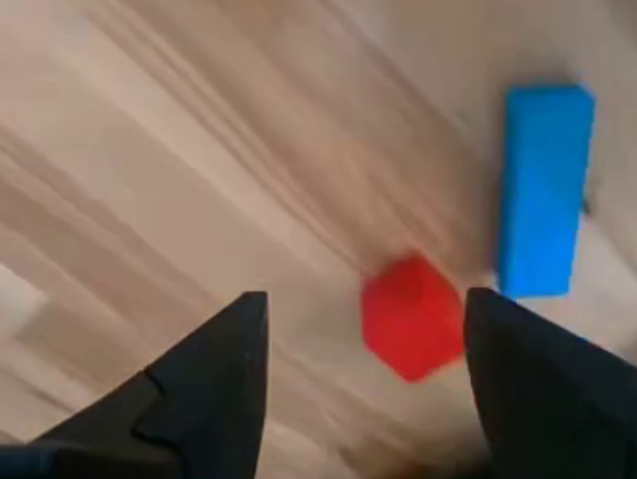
What's the z-distance of the red cube seen at <412, 317> from the camera in cm? Just the number.
22.4
I want to know how far the blue bar seen at <546, 188> is from the camera. Answer in cm. Just the number.
20.8
From this vantage point, how far off is the spot at pixel <79, 292> in cm? Just the number.
25.4
The spot at pixel <421, 449> is how far from the camera in cm? Just the number.
30.2
What is the depth value of the spot at pixel <264, 213> in cm? Just the number.
23.1
Using depth, how far is the red cube seen at <412, 317> from the blue bar seen at <546, 188> in cm? Just the number.
6.4
